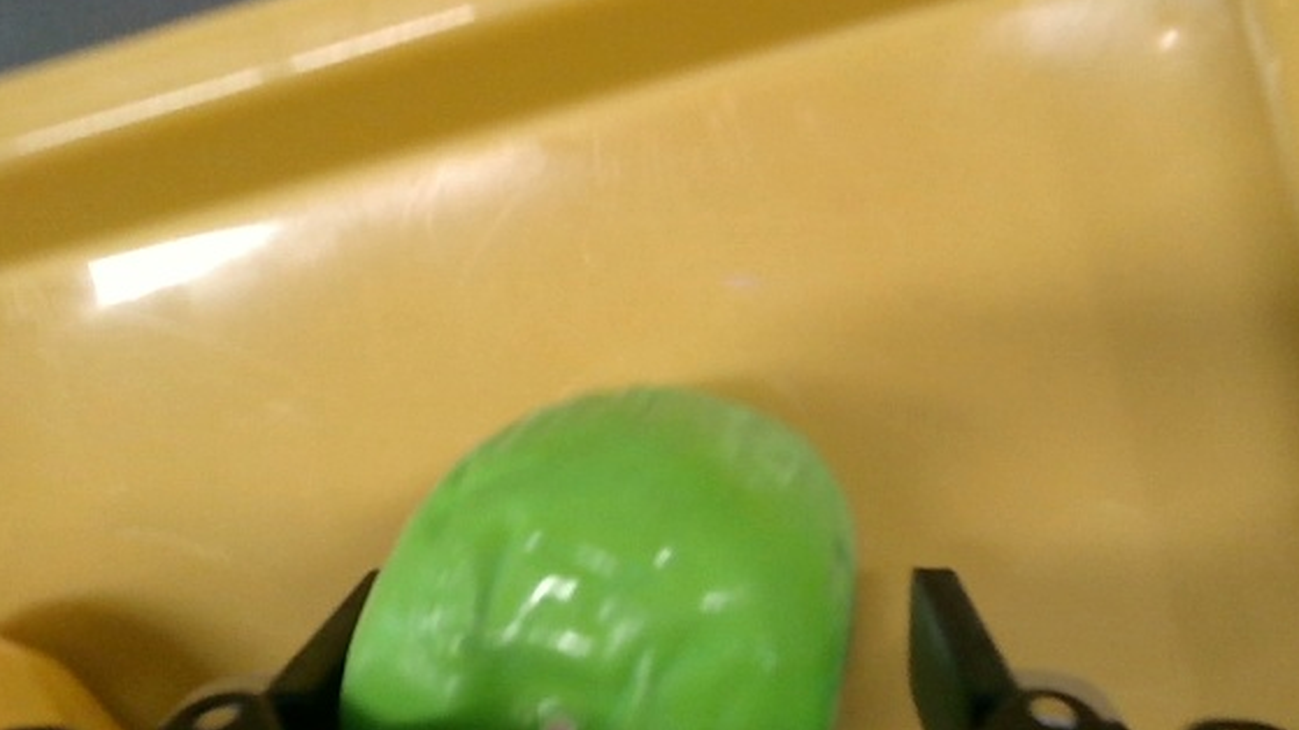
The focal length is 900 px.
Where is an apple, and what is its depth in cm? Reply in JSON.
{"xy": [603, 633], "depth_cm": 10.7}
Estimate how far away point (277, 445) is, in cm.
17.2
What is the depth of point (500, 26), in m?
0.15
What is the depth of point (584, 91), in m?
0.17
